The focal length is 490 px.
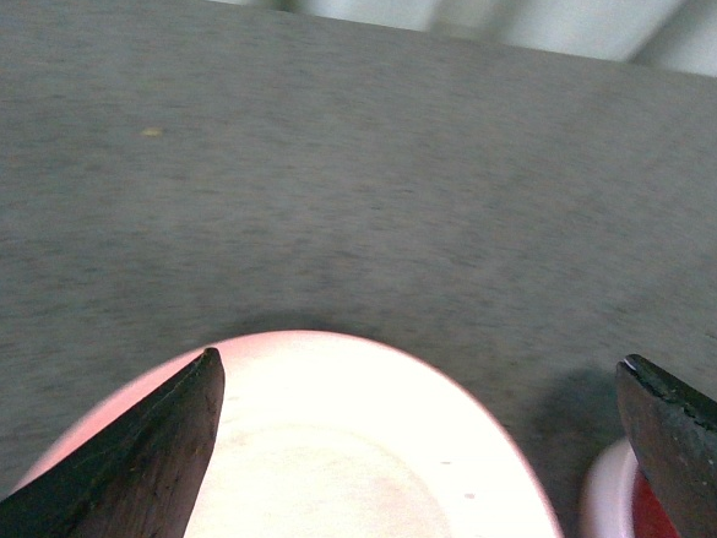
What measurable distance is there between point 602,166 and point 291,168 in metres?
0.244

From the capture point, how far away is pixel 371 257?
0.275 m

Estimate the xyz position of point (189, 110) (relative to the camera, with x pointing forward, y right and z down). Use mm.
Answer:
(290, -100, -94)

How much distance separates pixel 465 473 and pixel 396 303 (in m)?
0.091

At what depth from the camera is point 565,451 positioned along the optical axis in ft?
0.828

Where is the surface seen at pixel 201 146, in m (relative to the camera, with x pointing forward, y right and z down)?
(0.280, -0.089, -0.070)

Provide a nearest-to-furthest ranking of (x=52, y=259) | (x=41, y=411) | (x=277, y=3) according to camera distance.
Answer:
(x=41, y=411), (x=52, y=259), (x=277, y=3)

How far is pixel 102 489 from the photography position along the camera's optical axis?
0.066 metres

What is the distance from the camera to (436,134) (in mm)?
338

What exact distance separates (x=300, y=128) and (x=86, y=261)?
0.146 m

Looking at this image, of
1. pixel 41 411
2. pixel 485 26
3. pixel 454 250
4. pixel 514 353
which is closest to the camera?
pixel 41 411

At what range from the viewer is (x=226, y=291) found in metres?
0.242

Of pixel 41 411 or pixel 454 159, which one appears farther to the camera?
pixel 454 159

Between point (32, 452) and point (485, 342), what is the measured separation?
0.215m

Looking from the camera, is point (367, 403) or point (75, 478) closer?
point (75, 478)

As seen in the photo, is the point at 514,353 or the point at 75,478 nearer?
the point at 75,478

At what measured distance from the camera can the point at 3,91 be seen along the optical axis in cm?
26.4

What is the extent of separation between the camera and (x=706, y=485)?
7.5cm

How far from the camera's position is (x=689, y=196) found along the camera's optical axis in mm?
386

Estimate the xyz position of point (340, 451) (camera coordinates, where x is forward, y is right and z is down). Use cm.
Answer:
(22.1, -0.8, 8.3)

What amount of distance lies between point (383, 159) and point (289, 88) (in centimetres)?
7.8

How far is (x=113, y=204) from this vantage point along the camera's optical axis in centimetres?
25.0
